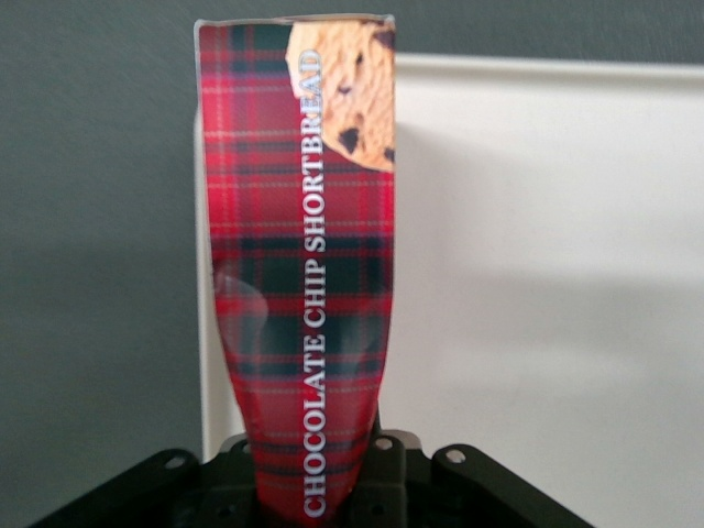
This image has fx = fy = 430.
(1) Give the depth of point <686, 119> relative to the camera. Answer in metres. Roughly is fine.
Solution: 0.18 metres
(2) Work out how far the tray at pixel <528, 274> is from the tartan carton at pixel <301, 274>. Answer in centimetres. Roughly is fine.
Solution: 14 centimetres
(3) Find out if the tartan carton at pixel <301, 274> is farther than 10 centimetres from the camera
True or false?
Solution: false
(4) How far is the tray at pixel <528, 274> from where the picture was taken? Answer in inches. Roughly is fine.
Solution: 8 inches
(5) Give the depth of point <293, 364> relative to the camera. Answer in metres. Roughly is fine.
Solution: 0.09 metres
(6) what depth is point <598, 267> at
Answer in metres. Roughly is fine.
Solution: 0.19 metres
